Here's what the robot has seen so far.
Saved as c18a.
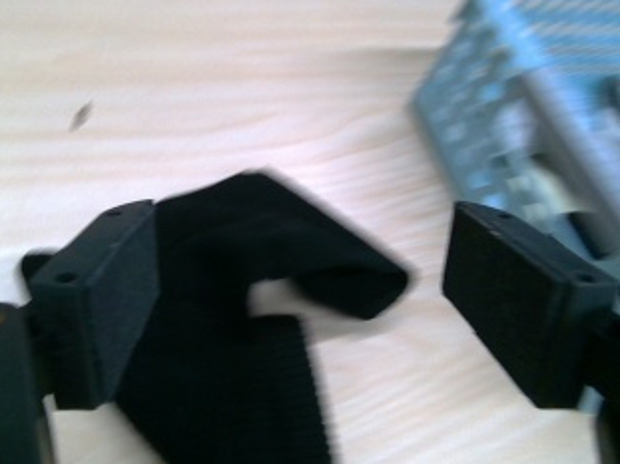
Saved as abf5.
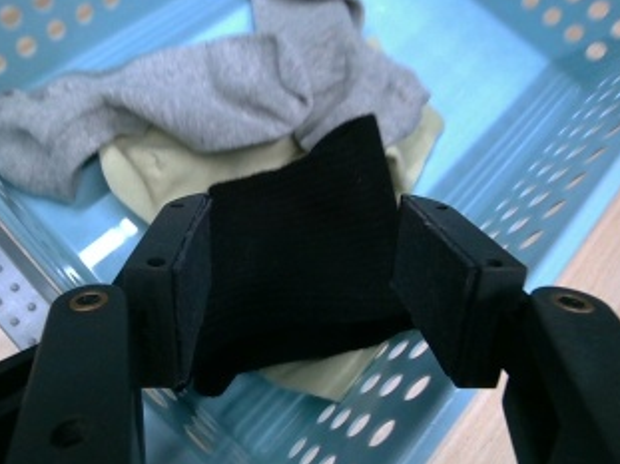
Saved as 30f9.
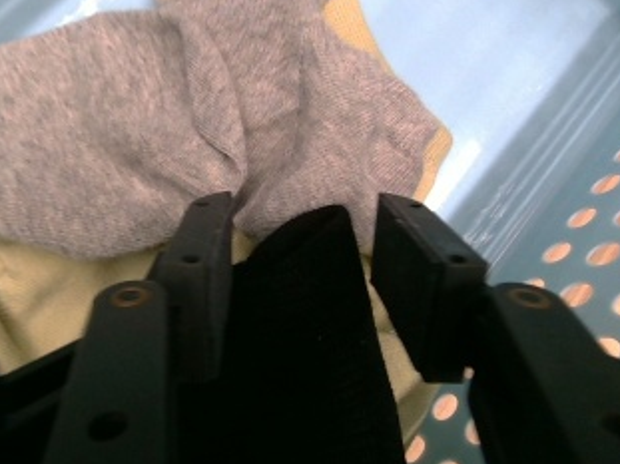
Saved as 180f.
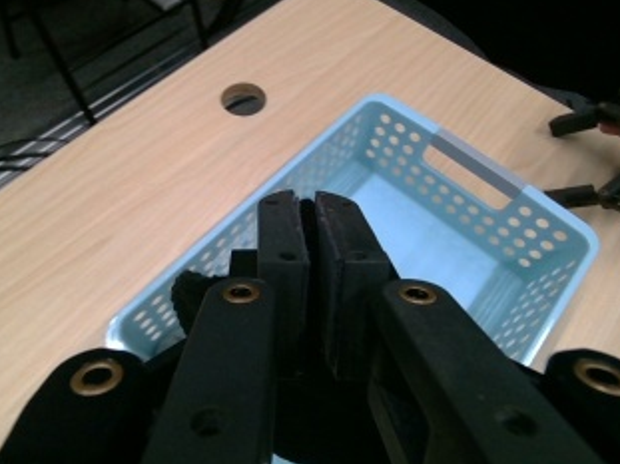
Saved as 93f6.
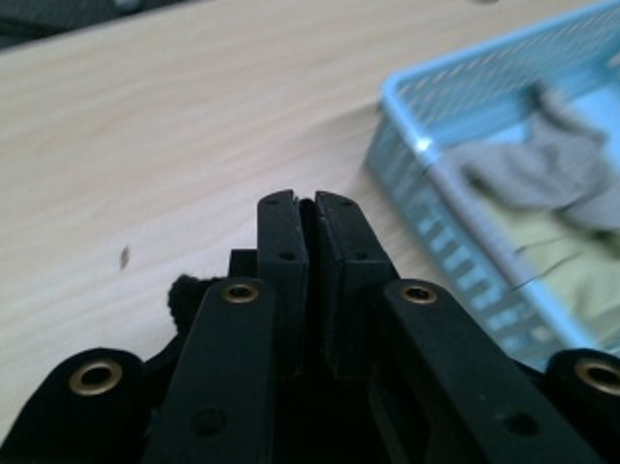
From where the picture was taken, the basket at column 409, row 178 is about twenty-nine centimetres away.
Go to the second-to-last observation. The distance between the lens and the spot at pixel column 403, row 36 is fifty-five centimetres.
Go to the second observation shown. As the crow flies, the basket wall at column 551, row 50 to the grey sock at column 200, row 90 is twenty-one centimetres.
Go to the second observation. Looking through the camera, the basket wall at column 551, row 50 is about twenty-six centimetres away.
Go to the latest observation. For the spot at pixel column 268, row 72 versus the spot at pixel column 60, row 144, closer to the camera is the spot at pixel column 60, row 144.
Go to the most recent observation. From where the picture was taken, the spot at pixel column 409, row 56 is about forty-one centimetres away.
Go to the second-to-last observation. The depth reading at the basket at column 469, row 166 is thirty-six centimetres.
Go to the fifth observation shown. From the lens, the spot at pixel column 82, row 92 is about thirty-three centimetres away.
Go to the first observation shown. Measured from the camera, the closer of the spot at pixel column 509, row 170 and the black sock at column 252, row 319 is the black sock at column 252, row 319.
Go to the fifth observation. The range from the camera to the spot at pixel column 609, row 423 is six centimetres.
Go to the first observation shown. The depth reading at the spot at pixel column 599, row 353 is seven centimetres.
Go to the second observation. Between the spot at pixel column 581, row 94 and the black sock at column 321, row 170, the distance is eighteen centimetres.
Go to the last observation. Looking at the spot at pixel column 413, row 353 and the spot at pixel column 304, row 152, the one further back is the spot at pixel column 304, row 152.
